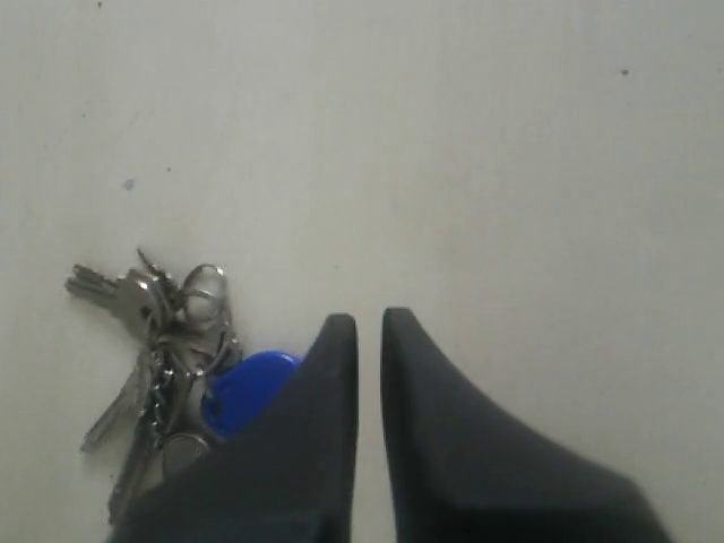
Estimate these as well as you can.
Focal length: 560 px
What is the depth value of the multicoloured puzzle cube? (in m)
not in this picture
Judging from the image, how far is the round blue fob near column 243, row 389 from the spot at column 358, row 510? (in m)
0.048
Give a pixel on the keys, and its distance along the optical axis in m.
column 153, row 352, 0.181 m
